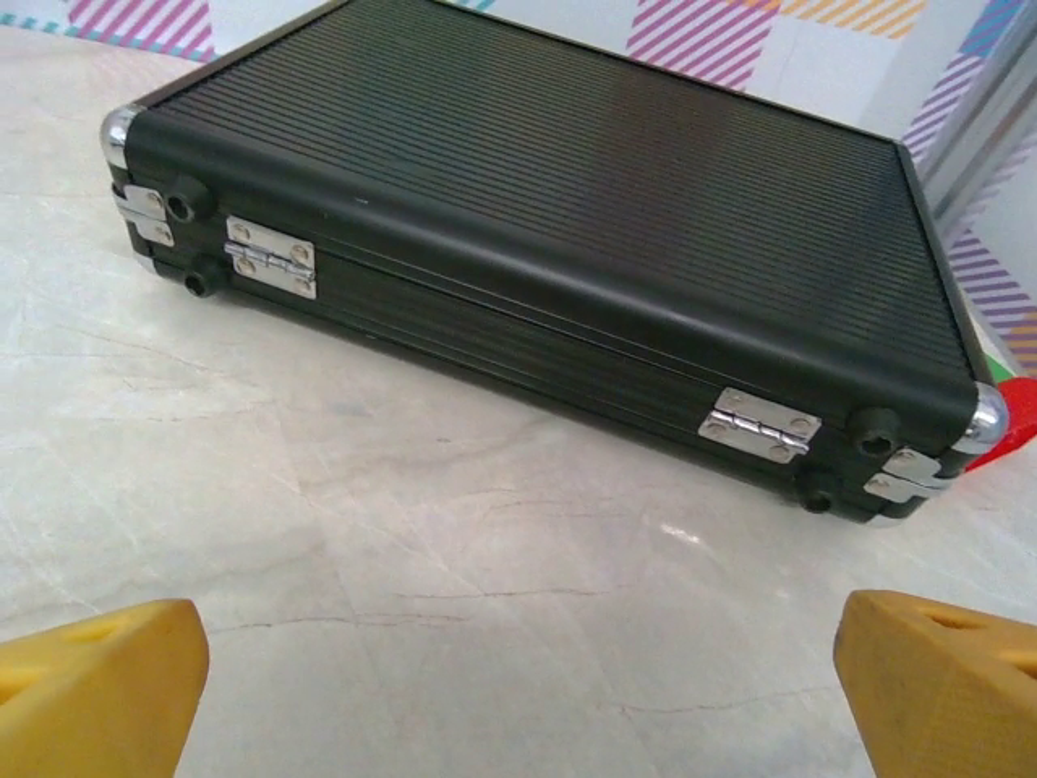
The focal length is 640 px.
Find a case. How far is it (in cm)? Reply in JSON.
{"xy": [704, 266], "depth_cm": 20.5}
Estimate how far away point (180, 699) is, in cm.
8.7
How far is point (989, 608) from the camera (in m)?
0.21
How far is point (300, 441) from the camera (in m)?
0.21
